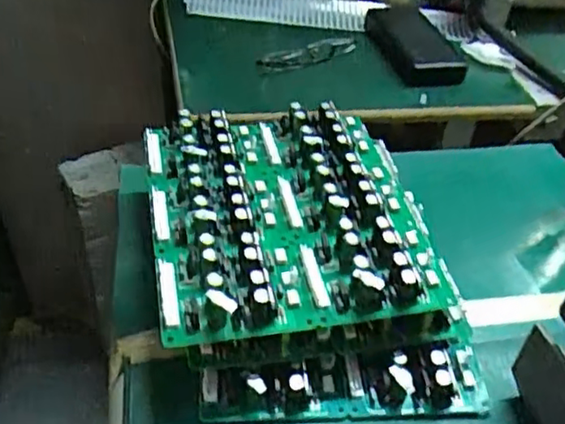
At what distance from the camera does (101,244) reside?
1.096 meters

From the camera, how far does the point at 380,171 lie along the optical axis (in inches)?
18.46

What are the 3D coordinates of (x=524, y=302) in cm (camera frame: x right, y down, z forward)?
(17.5, 6.6, 45.2)

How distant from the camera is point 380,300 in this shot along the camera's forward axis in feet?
1.217

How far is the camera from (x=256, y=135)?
484mm

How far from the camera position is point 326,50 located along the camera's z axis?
2.412ft

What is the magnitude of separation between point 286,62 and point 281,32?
0.113 meters

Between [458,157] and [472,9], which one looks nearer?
[458,157]

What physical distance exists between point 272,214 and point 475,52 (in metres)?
0.487

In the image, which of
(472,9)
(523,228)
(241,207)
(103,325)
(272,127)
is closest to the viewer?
(241,207)

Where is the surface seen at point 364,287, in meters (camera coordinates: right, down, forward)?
(0.048, 0.044, 0.366)

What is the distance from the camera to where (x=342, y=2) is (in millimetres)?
846

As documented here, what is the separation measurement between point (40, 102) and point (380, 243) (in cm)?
74.8

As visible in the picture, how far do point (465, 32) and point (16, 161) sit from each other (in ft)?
2.465

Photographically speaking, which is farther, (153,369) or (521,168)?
(521,168)

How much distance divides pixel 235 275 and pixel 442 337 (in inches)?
5.32

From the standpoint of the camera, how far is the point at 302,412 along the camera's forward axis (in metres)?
0.368

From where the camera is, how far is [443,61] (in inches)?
28.60

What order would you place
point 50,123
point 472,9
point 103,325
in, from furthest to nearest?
point 103,325 > point 50,123 > point 472,9

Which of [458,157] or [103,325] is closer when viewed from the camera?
[458,157]

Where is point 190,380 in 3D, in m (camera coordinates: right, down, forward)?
(-0.057, 0.104, 0.387)

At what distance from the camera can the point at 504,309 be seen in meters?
0.455

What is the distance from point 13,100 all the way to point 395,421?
0.843 meters
